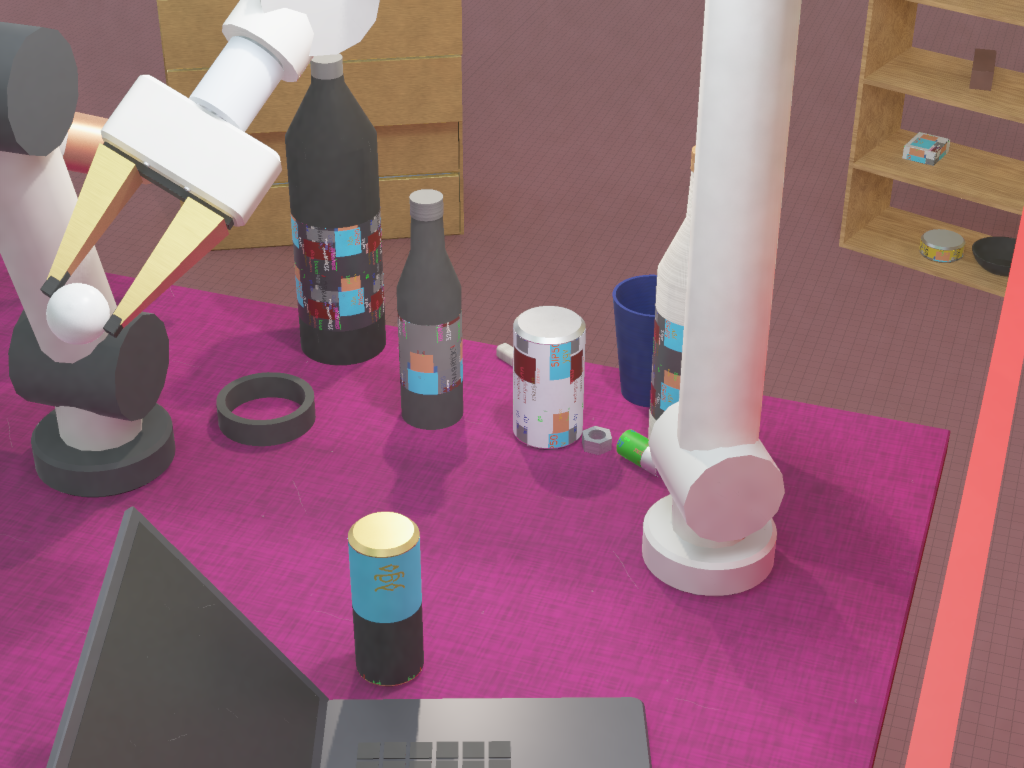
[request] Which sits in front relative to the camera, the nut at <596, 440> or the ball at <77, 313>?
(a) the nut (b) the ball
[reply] (b)
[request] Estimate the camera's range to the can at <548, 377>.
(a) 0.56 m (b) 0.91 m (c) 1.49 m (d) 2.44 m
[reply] (c)
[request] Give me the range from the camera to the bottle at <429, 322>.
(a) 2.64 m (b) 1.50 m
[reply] (b)
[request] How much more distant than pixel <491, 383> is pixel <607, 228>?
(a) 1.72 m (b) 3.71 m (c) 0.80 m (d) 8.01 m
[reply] (a)
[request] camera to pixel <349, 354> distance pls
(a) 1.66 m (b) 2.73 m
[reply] (a)
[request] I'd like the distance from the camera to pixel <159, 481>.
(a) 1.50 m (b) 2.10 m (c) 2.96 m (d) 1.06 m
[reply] (a)
